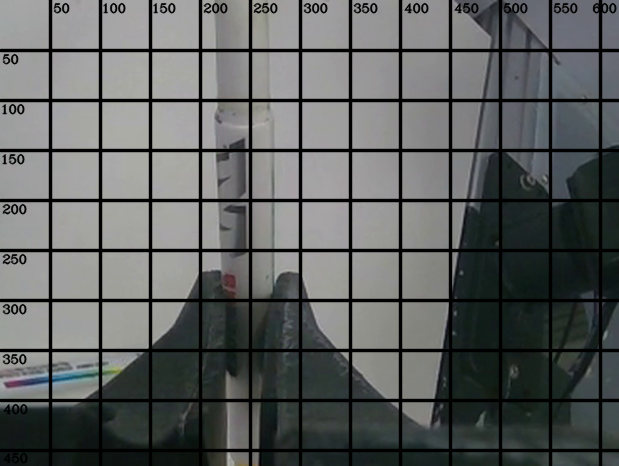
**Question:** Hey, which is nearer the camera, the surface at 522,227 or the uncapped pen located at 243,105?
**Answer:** uncapped pen located at 243,105

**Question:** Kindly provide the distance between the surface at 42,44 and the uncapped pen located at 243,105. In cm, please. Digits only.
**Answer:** 25.3

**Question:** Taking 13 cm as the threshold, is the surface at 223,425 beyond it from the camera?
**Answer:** No

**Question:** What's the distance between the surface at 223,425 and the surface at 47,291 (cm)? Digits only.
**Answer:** 22.0

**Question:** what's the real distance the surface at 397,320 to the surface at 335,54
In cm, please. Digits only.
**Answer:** 19.1

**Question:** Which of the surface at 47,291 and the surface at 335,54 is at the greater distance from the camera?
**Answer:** surface at 335,54

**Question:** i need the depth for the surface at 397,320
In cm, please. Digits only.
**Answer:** 41.0

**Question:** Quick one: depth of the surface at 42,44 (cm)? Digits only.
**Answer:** 31.2

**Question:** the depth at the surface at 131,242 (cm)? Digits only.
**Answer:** 31.0

